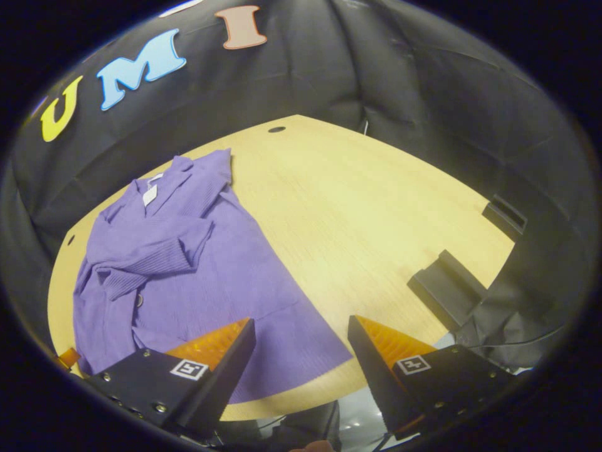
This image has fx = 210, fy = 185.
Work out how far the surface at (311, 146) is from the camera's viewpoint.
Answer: 39.7 centimeters
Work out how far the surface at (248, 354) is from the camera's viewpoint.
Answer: 10.8 centimeters
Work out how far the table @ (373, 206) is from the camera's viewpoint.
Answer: 23.7 centimeters
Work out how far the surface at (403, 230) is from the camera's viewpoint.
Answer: 20.3 centimeters
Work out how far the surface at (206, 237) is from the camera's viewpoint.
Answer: 23.2 centimeters
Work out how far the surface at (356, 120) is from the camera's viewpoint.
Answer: 65.2 centimeters
